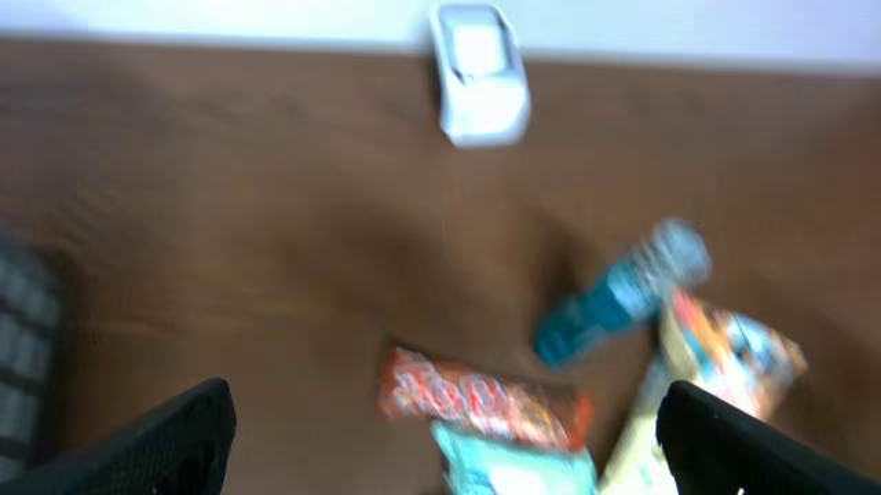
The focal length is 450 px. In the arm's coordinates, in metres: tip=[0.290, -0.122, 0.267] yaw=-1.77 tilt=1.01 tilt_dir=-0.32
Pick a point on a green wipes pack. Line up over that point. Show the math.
Green wipes pack: at (493, 468)
Going straight down, the gripper lands at: (370, 483)
Gap right in the picture ≈ 0.084 m
Gap up in the picture ≈ 0.010 m
Picture right, in the arm's axes = (cos(yaw), sin(yaw)) = (cos(-1.77), sin(-1.77)) = (-0.198, -0.980)
Picture up, in the arm's axes = (-sin(yaw), cos(yaw)) = (0.980, -0.198)
Move = gap right × picture right + gap up × picture up = 0.084 × (-0.198, -0.980) + 0.010 × (0.980, -0.198) = (-0.007, -0.084) m
New position = tip + move = (0.290, -0.122) + (-0.007, -0.084) = (0.283, -0.206) m
Length of the move = √((-0.007)² + (-0.084)²) = 0.084 m
Lined up to begin with (within 0.02 m)? 0.084 ≥ 0.02, so no
